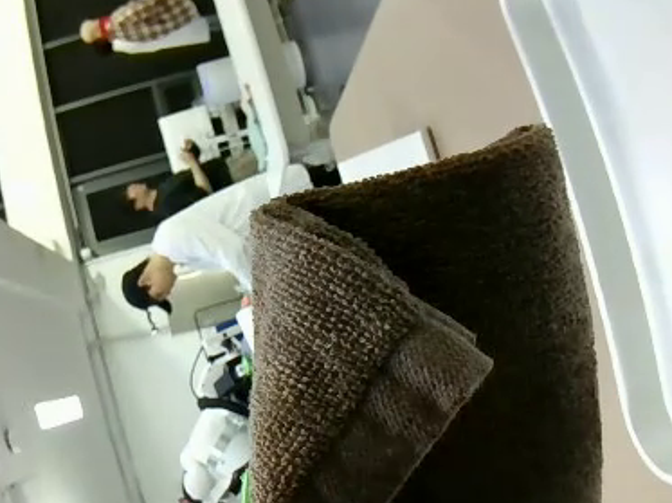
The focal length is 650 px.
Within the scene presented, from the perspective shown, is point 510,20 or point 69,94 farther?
point 69,94

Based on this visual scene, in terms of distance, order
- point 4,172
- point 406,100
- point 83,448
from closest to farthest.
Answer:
1. point 406,100
2. point 83,448
3. point 4,172

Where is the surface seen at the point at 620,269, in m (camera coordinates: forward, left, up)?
(0.386, -0.178, -0.008)

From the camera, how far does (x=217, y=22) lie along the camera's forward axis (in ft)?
17.411

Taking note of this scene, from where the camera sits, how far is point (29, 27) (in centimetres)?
531.9

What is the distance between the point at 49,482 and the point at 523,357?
166.42 inches

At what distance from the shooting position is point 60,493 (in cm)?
376.3

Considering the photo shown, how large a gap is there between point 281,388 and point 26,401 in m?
4.256

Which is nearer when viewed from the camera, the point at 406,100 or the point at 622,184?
the point at 622,184

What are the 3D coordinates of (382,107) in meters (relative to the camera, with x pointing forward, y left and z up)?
(0.842, -0.063, 0.187)

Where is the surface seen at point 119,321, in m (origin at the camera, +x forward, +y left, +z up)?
(5.344, 1.825, -0.582)

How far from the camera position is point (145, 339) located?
534.5 centimetres

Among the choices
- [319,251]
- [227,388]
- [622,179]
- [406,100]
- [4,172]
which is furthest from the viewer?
[4,172]

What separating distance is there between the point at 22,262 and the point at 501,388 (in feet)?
16.665

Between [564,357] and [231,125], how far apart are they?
535.5cm

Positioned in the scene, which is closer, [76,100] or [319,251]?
[319,251]

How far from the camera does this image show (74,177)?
546.5 cm

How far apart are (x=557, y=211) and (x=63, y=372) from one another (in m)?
5.072

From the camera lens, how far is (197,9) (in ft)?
16.661

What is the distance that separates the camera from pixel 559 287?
4.99 inches

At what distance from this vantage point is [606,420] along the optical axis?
46.5cm

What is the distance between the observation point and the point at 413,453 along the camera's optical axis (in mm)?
109

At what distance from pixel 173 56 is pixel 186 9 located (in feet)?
2.655
